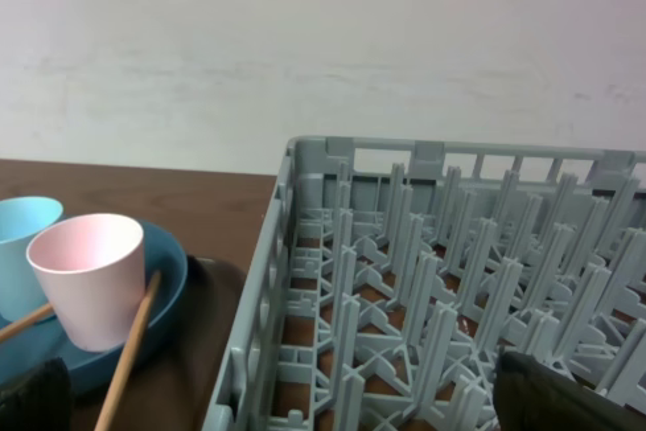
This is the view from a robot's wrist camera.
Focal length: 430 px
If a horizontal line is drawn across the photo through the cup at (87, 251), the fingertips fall below it.
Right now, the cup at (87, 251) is 27.4 centimeters from the gripper tips.
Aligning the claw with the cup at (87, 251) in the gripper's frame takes 14.4 centimeters left and 7.6 centimeters down.
